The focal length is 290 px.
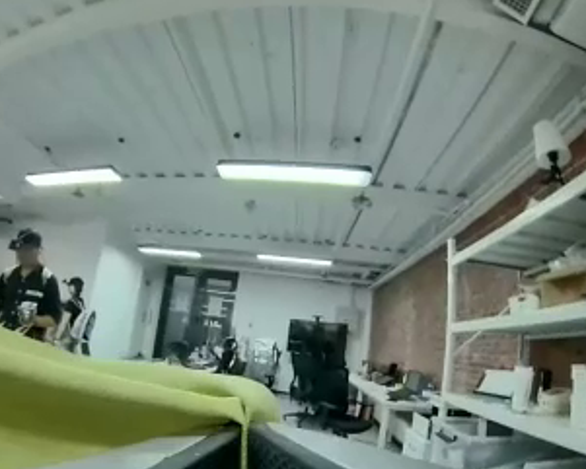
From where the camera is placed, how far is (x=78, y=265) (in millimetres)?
4055

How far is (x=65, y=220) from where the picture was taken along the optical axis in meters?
4.31

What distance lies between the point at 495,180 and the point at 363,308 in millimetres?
3696

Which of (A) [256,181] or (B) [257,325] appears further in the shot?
(B) [257,325]

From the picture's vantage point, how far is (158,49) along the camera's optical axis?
5.395ft

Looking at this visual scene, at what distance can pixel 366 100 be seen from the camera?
6.570 feet

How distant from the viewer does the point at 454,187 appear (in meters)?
2.85

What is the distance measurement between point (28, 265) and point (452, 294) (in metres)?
2.76

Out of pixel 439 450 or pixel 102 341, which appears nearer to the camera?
pixel 439 450

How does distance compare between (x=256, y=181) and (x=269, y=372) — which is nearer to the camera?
(x=256, y=181)

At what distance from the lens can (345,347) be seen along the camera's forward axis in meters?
5.05

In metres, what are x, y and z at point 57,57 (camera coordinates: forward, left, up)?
(1.558, 1.569, 1.320)

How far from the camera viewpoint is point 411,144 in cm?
238.0

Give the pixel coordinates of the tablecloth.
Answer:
(6, 390)

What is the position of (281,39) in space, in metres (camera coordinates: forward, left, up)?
(1.623, 0.042, 1.150)

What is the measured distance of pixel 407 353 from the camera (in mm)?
3670

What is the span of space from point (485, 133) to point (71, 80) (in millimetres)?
3132

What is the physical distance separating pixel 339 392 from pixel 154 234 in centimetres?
397.0
